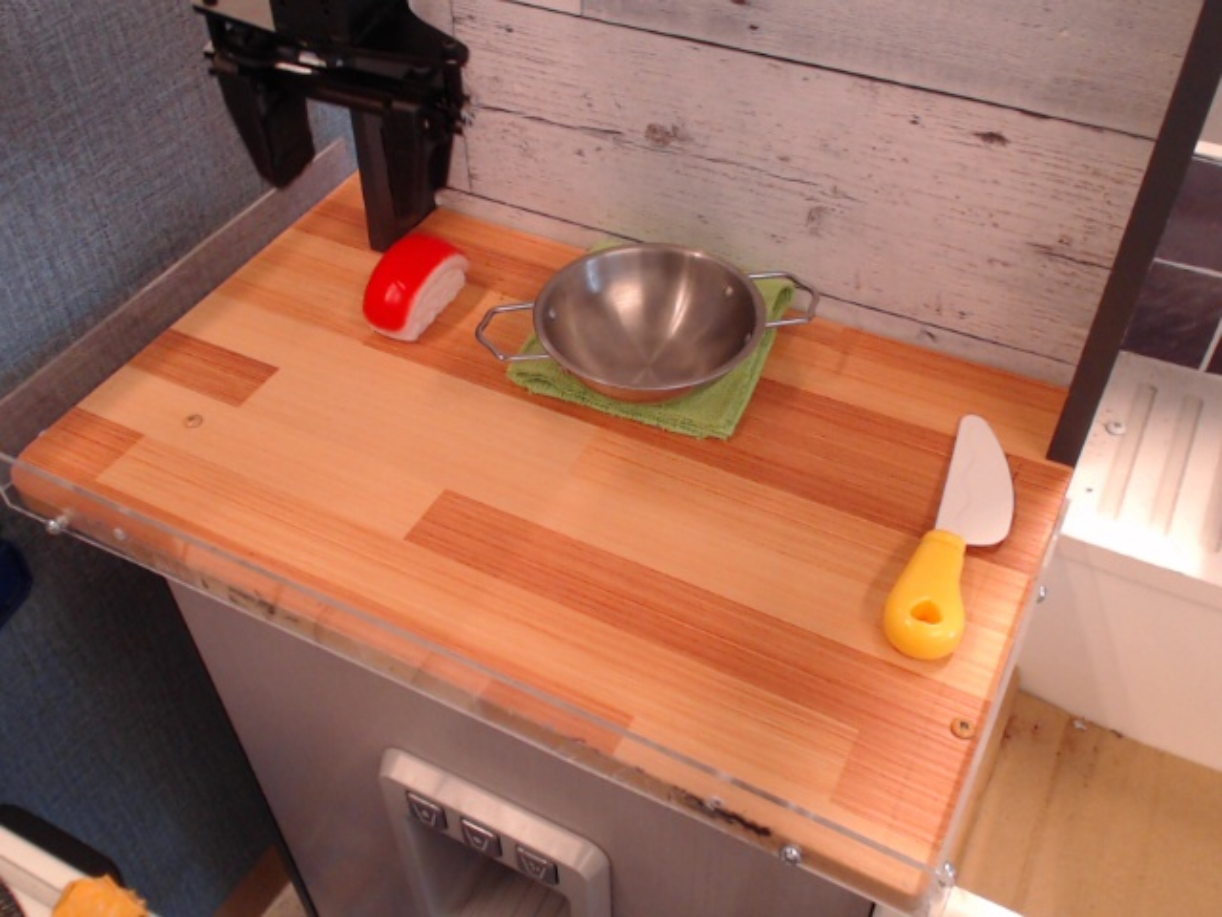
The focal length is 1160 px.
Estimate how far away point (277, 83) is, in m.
0.413
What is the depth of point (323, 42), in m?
0.385
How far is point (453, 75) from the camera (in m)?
0.388
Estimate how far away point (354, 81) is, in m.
0.404
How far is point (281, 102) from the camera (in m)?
0.433
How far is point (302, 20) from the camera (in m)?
0.381
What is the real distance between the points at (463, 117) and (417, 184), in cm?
3.0
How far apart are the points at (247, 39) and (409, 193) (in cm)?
7.7
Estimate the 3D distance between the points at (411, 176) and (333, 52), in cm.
4.8
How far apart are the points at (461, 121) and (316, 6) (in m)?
0.058
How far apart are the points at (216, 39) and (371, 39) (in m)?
0.065
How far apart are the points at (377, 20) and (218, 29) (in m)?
0.060
